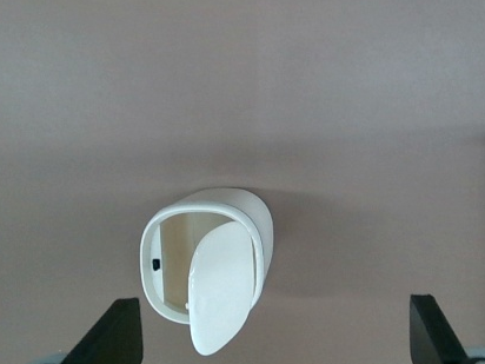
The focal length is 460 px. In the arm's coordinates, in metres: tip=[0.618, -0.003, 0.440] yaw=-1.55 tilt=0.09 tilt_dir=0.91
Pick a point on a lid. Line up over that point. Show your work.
Lid: pixel (221, 272)
Where the gripper would land: (328, 153)
Error right in the image ≈ -0.107 m
Error up in the image ≈ -0.109 m
Image right, in the arm's axes = (cos(yaw), sin(yaw)) = (cos(-1.55), sin(-1.55)) = (0.021, -1.000)
Image up, in the arm's axes = (-sin(yaw), cos(yaw)) = (1.000, 0.021)
Move = error right × image right + error up × image up = -0.107 × (0.021, -1.000) + (-0.109) × (1.000, 0.021) = (-0.111, 0.105) m
New position = tip + move = (0.618, -0.003) + (-0.111, 0.105) = (0.507, 0.102) m
Distance to move = √((-0.111)² + 0.105²) = 0.153 m
Lined up before moving (within 0.02 m)? 0.153 ≥ 0.02, so no
